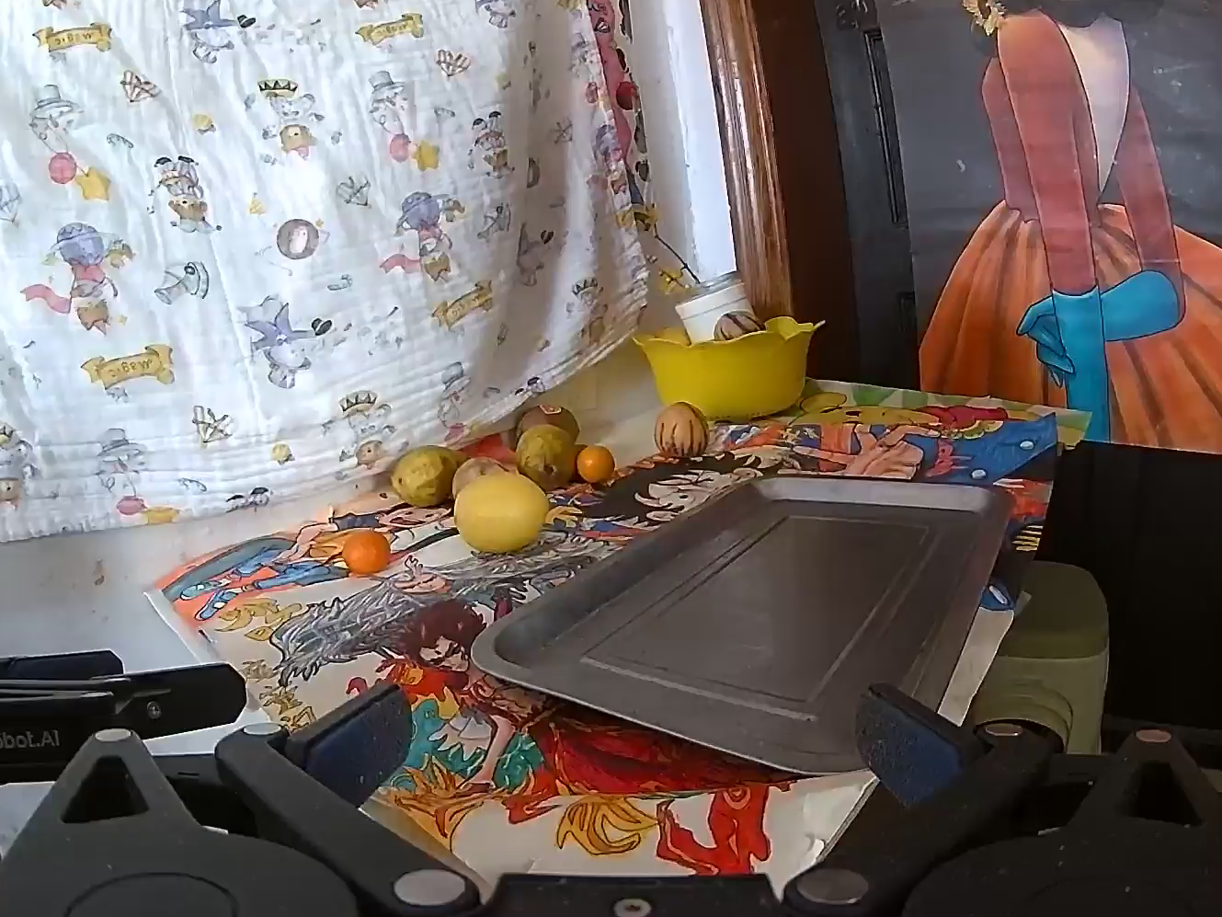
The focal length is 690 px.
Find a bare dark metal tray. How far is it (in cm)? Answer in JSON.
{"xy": [764, 617], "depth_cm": 32.9}
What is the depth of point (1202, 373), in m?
0.69
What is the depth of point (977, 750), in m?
0.09
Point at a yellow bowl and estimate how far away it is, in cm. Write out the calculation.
Pixel: (727, 373)
Opposite edges: (655, 381), (807, 363)
Span in the image = √((807 - 655)² + (381 - 363)²) = 153 px
Actual span ≈ 16.9 cm
Depth = focal length · actual span / span in the image = 690 · 16.9 / 153 = 76.2 cm
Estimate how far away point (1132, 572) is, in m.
0.84
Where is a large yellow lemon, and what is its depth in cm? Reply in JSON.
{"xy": [502, 513], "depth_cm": 43.8}
